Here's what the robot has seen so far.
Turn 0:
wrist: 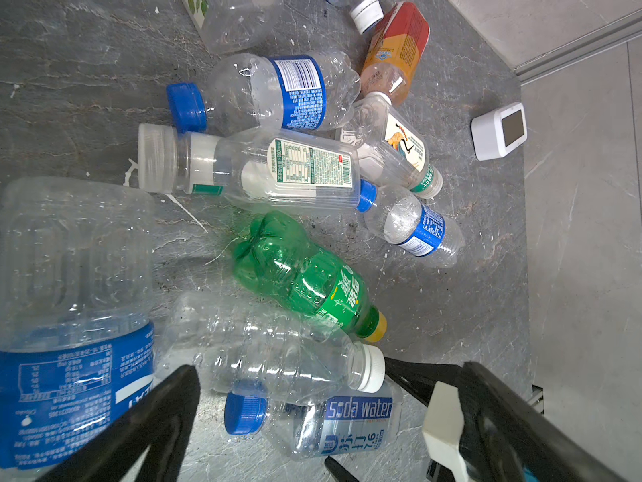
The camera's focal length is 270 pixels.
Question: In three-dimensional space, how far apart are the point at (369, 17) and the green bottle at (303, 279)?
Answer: about 26.6 cm

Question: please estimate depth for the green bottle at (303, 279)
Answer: about 20.3 cm

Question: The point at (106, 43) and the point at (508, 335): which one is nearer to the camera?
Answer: the point at (106, 43)

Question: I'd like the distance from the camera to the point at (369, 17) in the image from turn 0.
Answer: about 27.5 cm

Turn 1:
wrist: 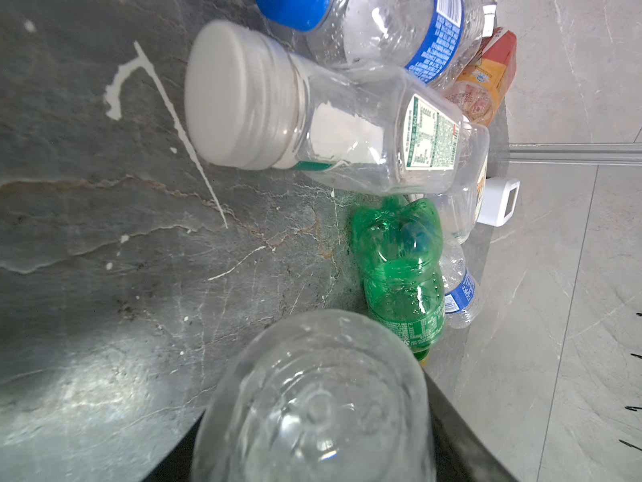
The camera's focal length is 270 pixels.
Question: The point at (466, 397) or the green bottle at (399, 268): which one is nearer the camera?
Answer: the green bottle at (399, 268)

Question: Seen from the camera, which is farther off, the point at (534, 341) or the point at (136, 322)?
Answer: the point at (534, 341)

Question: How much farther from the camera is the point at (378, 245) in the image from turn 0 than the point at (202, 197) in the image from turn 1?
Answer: 21.4 cm

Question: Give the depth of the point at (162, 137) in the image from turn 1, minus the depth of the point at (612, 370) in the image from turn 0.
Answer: -44.1 cm

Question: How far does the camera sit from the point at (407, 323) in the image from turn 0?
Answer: about 35.7 cm

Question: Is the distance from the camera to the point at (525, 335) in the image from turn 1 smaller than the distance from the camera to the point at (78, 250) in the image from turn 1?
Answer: no

